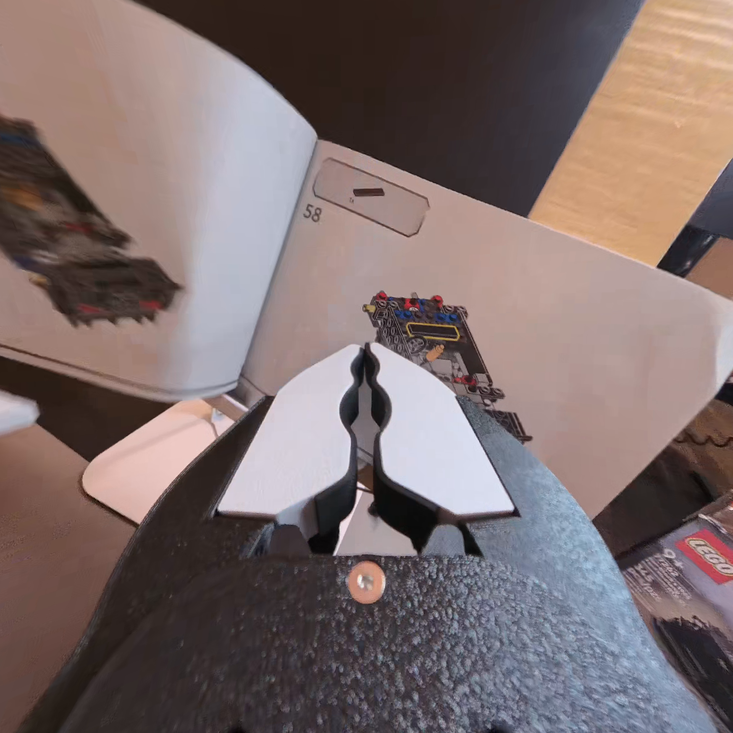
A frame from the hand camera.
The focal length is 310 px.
farther from camera (pixel 166,470 vs pixel 112,94) ... pixel 166,470
pixel 614,411 distance from lens (inches) ... 4.4
closest between pixel 121,274 and pixel 77,536 ... pixel 121,274
pixel 59,281 z-depth (inches) ... 4.4
d(pixel 59,281, pixel 32,309) (inches) ... 0.6
pixel 32,309 camera depth (inches) ... 4.5
true distance pixel 112,94 to pixel 77,536 (inches) ... 11.2
